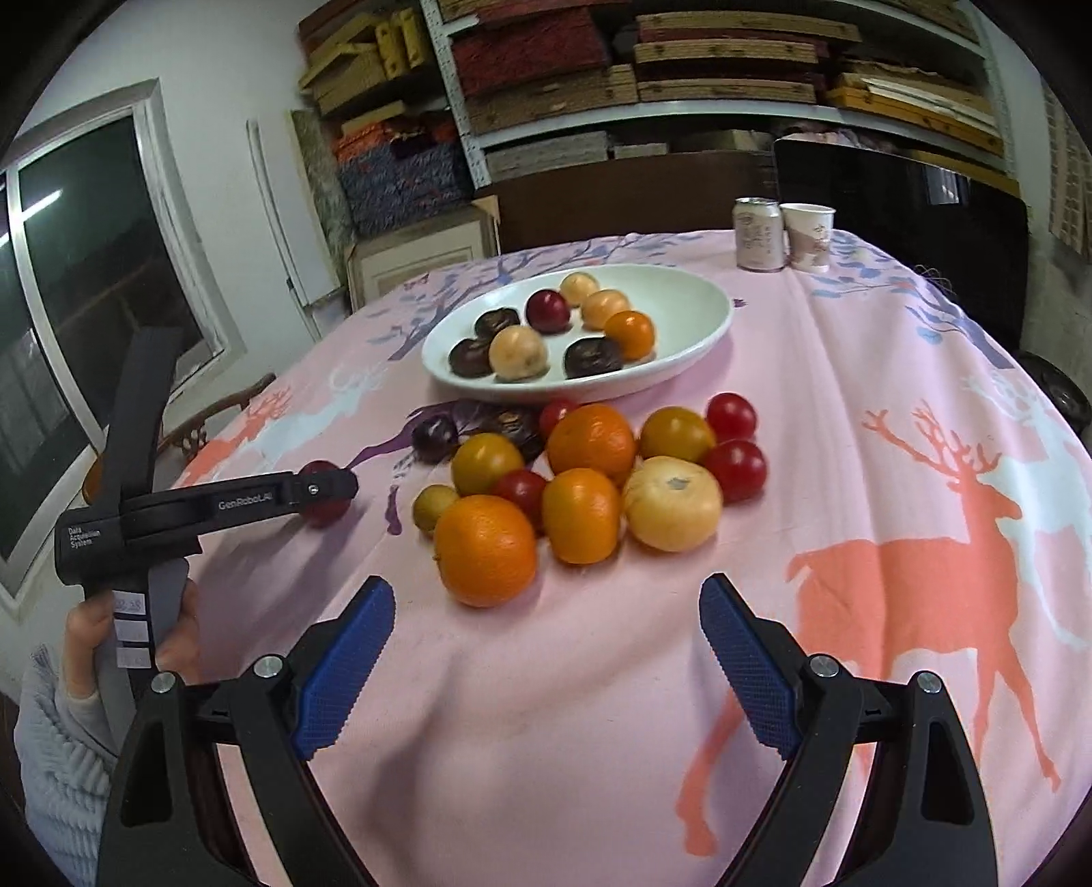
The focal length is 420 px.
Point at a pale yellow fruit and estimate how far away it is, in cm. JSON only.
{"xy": [673, 500], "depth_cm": 16.3}
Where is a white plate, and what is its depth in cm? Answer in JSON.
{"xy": [691, 312], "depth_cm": 32.5}
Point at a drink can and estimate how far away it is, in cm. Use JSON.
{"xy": [756, 217], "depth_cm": 38.8}
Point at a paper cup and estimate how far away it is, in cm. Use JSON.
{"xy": [809, 223], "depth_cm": 36.7}
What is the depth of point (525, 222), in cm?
115.8
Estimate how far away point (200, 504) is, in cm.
12.5
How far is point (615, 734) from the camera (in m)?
0.12
